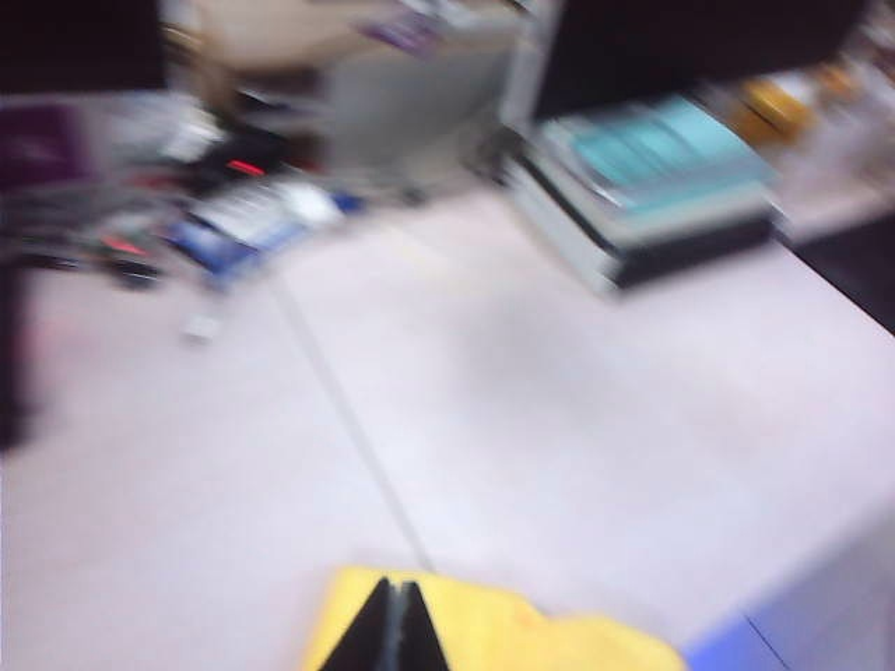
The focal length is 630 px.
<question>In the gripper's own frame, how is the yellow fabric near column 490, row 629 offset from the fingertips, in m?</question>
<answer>Right: 0.028 m, down: 0.301 m, forward: 0.215 m</answer>
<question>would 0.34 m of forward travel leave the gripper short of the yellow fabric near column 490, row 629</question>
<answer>No</answer>
